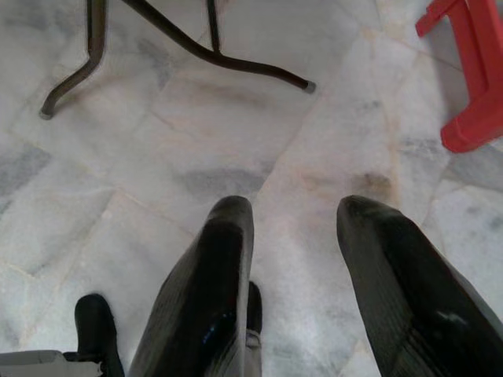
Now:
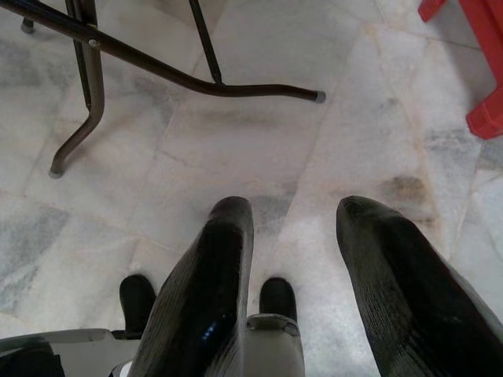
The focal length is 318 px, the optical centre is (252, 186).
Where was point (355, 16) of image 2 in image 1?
[357, 20]
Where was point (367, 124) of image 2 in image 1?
[349, 120]
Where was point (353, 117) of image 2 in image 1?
[337, 112]
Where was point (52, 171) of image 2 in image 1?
[42, 111]
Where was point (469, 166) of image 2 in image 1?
[435, 175]
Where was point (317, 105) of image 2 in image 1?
[307, 95]
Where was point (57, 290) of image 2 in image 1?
[26, 226]
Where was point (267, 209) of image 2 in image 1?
[242, 183]
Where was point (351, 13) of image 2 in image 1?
[354, 17]
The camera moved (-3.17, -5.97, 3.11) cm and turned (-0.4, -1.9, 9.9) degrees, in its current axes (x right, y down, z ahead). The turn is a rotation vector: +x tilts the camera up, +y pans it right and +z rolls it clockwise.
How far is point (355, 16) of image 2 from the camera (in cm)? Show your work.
Match in image 1: (357, 20)
Lens distortion: small
Without the rotation = (357, 20) rotated by (0.4, 1.9, -9.9) degrees = (338, -1)
Shift in x = 338 - 355 = -17 px
Pixels from centre = 338 - 252 = 86 px
Depth = (focal length * move right - pixels from centre * move ahead) / shift = (318 * (-3.17) - 86 * 3.11) / (-17) = (-1008.06 - 267.46) / (-17) = -1275.52 / (-17) = 75.0 cm
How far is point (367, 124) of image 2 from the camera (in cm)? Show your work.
Match in image 1: (349, 120)
Lens distortion: small
Without the rotation = (349, 120) rotated by (0.4, 1.9, -9.9) degrees = (348, 100)
Shift in y = 100 - 124 = -24 px
Pixels from centre = 100 - 186 = -86 px
Depth = (focal length * move down - pixels from centre * move ahead) / shift = (318 * (-5.97) - (-86) * 3.11) / (-24) = (-1898.46 - (-267.46)) / (-24) = -1631 / (-24) = 68.0 cm
